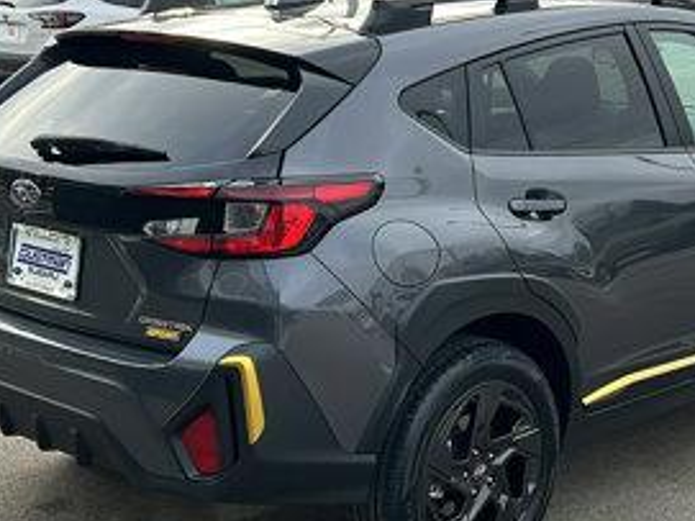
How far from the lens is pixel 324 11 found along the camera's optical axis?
4271 mm

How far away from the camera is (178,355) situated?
11.1 feet

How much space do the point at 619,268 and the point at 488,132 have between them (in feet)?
1.98

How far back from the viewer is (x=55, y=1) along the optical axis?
15972mm

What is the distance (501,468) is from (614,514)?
2.26 feet

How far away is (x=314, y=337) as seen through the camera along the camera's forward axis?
11.0 feet

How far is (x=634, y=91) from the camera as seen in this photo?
171 inches

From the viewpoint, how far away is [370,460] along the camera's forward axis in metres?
3.49

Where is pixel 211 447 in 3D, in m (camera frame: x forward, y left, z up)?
(3.37, 0.33, -0.46)

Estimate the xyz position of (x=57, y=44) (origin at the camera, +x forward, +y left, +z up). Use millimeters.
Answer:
(4335, 889, 664)

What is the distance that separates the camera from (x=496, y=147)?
3839mm

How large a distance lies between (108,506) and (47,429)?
91 cm

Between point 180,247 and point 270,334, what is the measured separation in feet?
1.05

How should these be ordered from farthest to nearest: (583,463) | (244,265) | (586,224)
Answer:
(583,463) > (586,224) > (244,265)

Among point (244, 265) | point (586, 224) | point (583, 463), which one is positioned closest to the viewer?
point (244, 265)

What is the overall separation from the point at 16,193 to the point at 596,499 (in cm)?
208

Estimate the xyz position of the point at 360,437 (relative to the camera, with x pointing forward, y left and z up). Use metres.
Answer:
(3.46, -0.03, -0.45)

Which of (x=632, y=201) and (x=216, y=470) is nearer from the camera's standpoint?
(x=216, y=470)

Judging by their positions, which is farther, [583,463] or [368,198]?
[583,463]

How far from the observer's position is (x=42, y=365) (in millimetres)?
3625

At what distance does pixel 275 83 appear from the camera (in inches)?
144

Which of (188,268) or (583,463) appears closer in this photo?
(188,268)

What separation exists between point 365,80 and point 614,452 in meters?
1.95
